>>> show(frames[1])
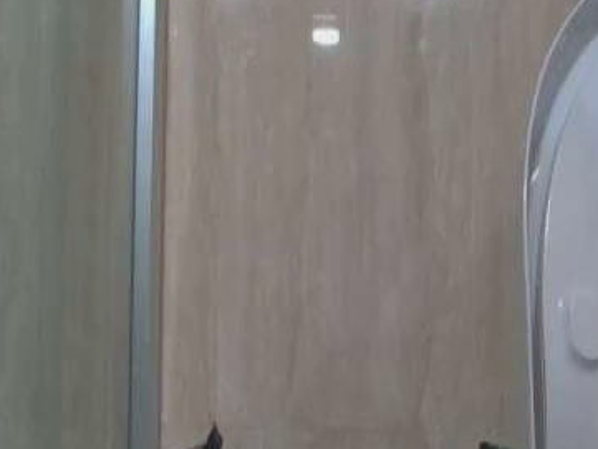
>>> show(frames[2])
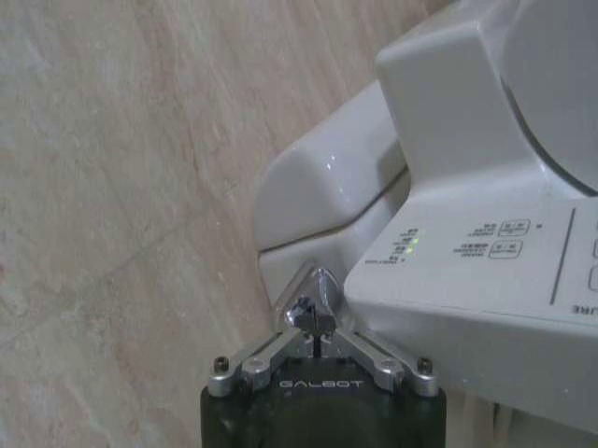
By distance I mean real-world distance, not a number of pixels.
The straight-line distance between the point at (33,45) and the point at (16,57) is 1.7 cm.
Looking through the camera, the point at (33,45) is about 29.8 cm away.
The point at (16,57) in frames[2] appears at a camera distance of 29.0 cm.
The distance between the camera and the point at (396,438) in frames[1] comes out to 64.4 cm.
